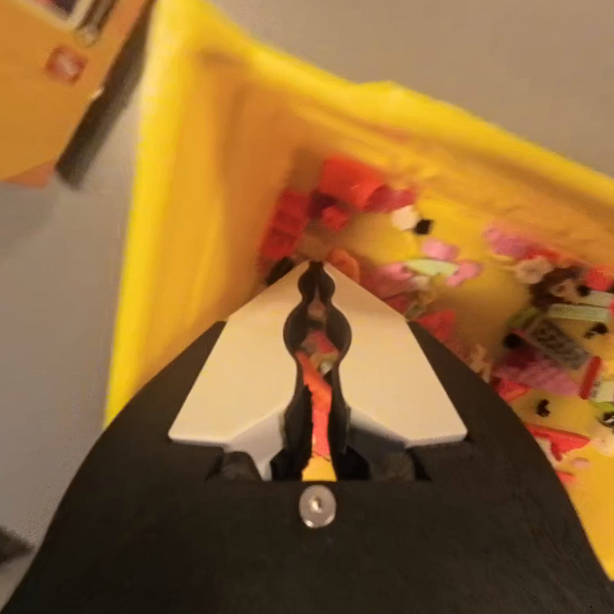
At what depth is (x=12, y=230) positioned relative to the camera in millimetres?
172

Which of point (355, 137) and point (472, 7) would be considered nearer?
point (355, 137)

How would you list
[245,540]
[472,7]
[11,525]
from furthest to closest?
[11,525] > [472,7] > [245,540]

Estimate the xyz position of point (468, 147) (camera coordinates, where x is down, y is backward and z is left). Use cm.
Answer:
(-2.7, -4.9, -2.7)

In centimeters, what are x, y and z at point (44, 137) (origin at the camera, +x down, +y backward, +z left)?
(-7.0, -12.9, 10.6)

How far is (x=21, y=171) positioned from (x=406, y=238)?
0.173 m

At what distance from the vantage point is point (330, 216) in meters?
0.146

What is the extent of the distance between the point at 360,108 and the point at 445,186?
0.189 feet

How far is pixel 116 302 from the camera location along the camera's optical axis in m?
0.188

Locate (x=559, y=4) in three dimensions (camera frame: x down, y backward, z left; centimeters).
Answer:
(-11.8, -10.9, -9.8)

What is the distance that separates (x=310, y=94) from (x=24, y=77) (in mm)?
121

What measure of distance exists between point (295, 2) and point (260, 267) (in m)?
0.111

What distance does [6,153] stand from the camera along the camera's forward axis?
125 mm

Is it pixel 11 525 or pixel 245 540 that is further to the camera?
pixel 11 525

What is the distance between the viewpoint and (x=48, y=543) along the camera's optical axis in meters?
0.053

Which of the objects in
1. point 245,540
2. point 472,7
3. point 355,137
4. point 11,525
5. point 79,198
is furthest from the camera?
point 11,525

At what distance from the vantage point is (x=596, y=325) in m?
0.165

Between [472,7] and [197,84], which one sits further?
[472,7]

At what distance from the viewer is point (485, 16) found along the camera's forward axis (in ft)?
0.371

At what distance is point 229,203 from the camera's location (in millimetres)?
90

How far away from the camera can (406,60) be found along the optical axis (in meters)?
0.122

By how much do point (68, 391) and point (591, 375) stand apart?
13.35 inches

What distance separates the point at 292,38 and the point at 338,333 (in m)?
0.121
